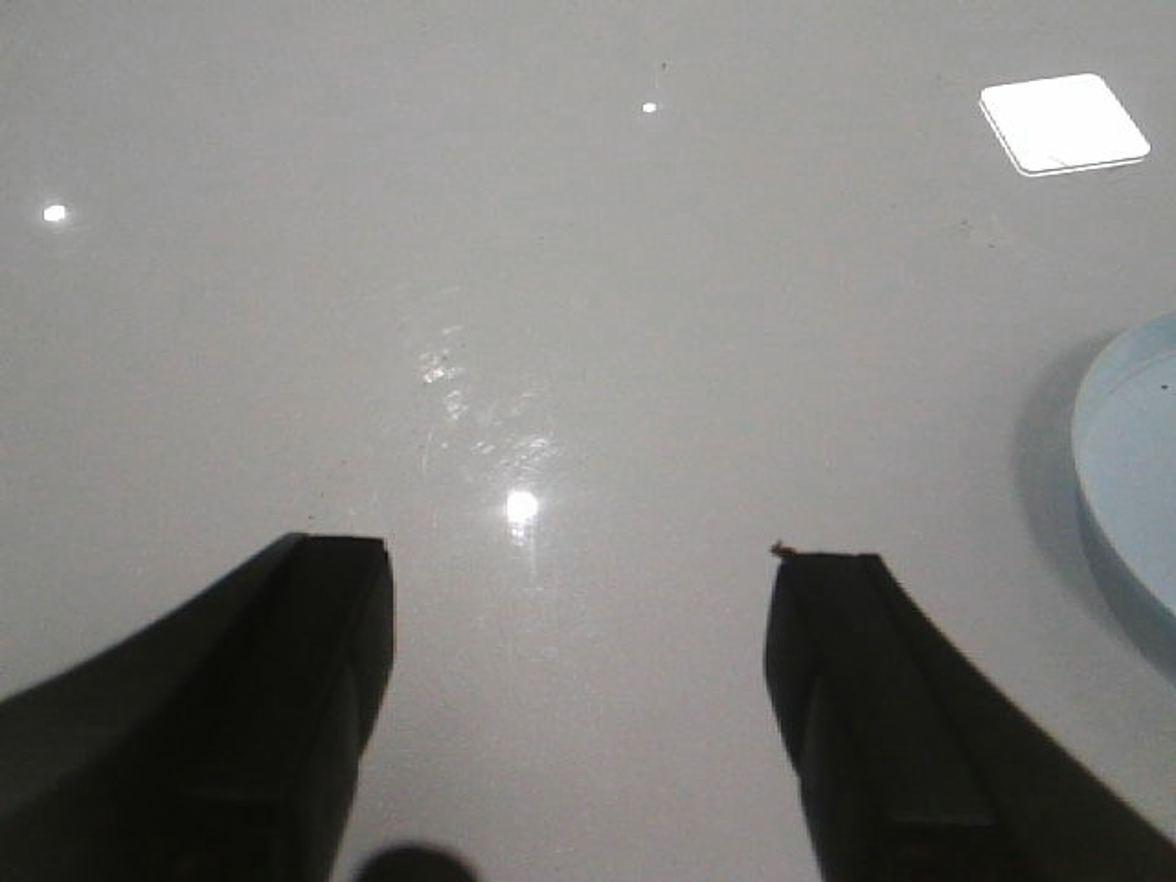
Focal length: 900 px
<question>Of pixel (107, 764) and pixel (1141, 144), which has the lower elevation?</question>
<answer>pixel (1141, 144)</answer>
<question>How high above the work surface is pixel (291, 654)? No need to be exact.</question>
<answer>~25cm</answer>
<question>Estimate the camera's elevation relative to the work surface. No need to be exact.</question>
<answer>~34cm</answer>
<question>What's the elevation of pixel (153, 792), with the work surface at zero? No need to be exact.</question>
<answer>~26cm</answer>
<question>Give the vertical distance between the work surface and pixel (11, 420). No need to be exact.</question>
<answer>~0cm</answer>
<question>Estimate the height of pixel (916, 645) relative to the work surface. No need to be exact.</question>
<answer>~24cm</answer>
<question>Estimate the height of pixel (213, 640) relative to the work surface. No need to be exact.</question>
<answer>~26cm</answer>
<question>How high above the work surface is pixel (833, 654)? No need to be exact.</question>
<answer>~25cm</answer>
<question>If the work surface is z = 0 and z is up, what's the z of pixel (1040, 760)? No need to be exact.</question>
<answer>~25cm</answer>
